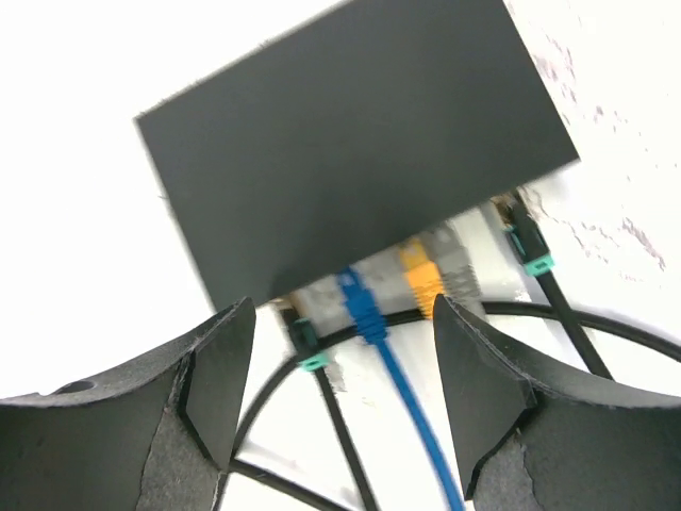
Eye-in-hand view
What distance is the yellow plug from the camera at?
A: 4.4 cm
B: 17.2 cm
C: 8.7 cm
B
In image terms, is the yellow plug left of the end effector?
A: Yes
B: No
B
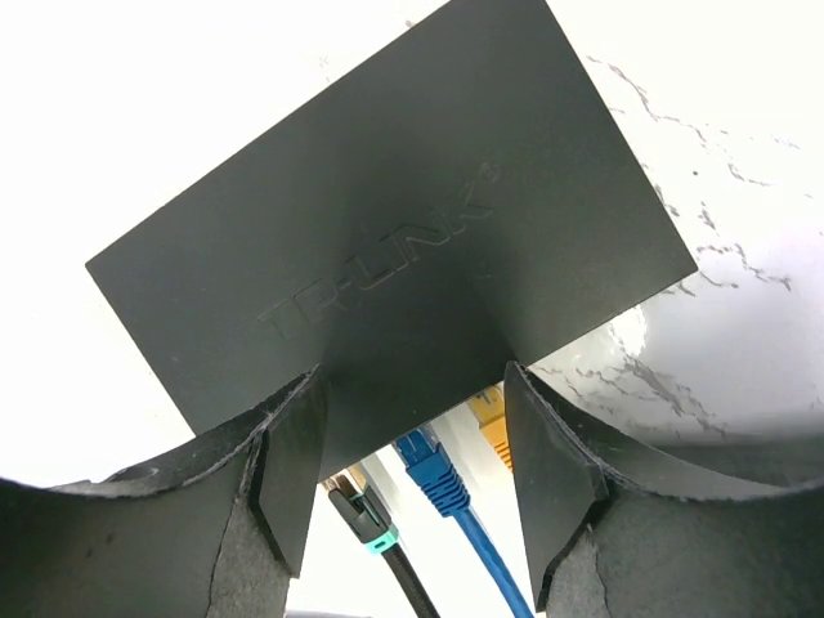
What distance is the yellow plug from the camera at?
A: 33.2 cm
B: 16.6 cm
B
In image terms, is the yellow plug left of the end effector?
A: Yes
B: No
B
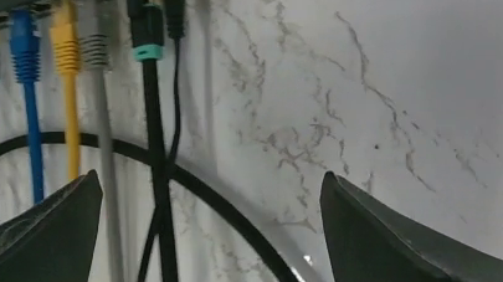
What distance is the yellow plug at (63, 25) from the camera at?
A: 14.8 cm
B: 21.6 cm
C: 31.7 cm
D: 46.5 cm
B
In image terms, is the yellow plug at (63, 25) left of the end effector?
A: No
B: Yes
B
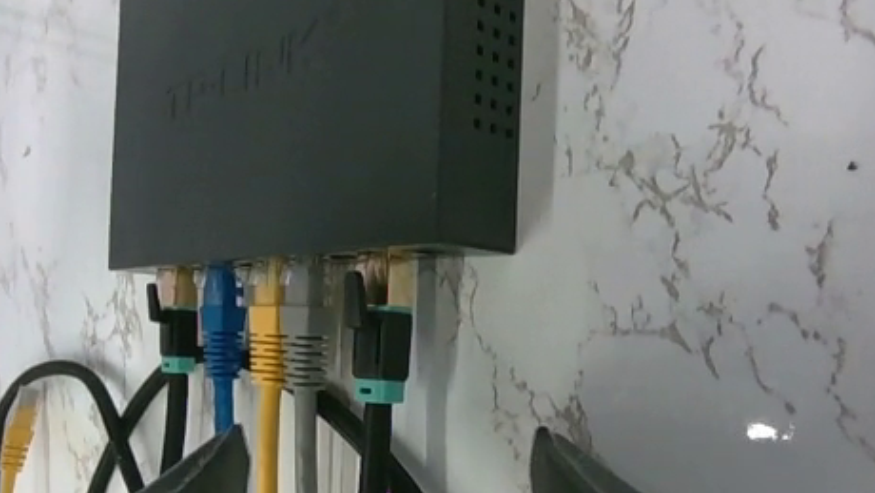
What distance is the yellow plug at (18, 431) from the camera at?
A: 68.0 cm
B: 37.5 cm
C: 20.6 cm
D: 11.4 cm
B
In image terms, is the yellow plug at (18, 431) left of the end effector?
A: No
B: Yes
B
